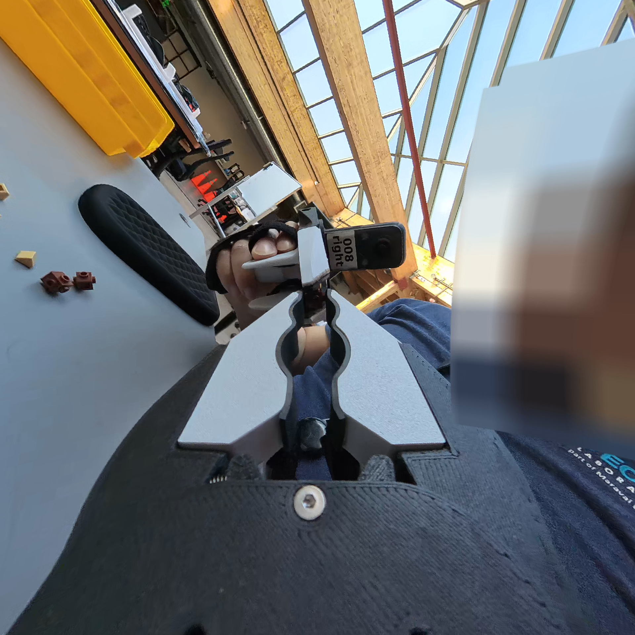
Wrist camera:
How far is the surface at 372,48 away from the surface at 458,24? 1.50 metres
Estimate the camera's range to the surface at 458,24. 4.69 metres
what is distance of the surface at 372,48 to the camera 4.92 metres
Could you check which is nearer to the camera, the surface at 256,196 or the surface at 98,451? The surface at 98,451
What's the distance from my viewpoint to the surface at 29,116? 0.26 metres
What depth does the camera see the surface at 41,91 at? 0.32 metres
